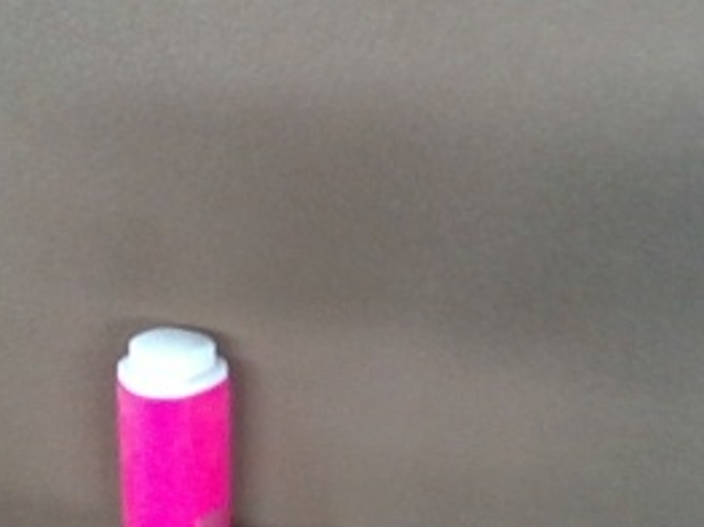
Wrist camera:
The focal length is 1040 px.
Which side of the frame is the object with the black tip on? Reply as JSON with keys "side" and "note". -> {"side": "left", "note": "the tip is white, not black"}
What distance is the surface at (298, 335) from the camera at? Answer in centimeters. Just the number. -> 14.7
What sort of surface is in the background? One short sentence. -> It's a plain, dull brownish-grey surface.
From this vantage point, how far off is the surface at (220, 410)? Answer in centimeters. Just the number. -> 13.9
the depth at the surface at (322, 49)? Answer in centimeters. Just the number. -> 13.6
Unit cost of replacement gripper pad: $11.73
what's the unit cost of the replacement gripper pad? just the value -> $11.73
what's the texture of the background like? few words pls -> plain, slightly grainy, no pattern
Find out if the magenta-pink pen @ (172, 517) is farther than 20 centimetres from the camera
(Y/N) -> N
